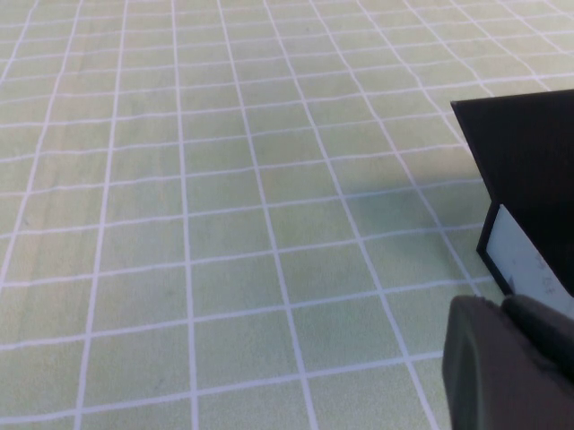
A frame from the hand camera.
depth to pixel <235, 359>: 25.8cm.
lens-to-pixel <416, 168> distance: 36.5cm.
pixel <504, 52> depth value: 48.3cm.
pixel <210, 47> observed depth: 50.7cm.
